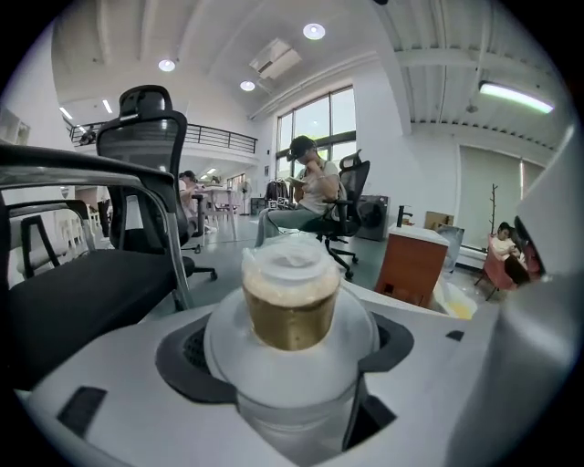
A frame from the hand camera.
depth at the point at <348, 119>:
308 centimeters.
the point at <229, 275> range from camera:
105 centimeters.
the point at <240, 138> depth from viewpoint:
509 centimeters.
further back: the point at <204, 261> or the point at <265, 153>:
The point at <265, 153>.
